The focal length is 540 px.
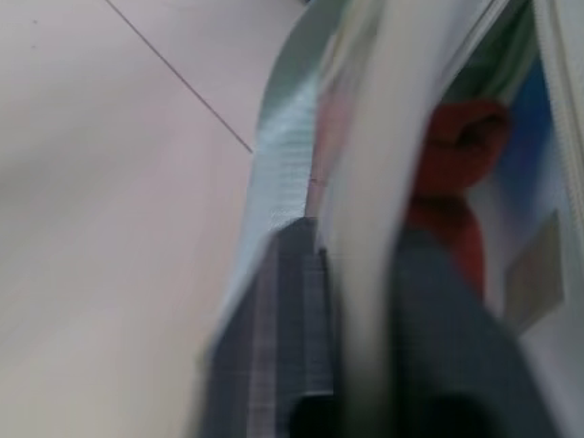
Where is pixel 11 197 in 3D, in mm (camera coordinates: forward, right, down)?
(220, -117, -9)

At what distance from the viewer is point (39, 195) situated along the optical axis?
225 millimetres

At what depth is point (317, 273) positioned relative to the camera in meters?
0.07

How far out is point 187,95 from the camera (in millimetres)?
286

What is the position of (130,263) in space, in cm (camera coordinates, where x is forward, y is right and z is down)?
(22.1, -6.6, 1.8)

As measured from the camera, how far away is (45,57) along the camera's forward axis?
0.27 m

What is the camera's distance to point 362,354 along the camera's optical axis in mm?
64

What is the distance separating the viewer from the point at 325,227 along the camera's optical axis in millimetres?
72

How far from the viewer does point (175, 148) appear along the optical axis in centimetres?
26.4

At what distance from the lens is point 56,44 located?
0.908 ft

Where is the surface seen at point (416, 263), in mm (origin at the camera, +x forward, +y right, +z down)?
(66, 15, 5)

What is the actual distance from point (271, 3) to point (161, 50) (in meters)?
0.09

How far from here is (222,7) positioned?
1.097 feet

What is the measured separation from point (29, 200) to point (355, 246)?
193 mm

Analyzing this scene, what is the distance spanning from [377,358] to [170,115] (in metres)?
0.23
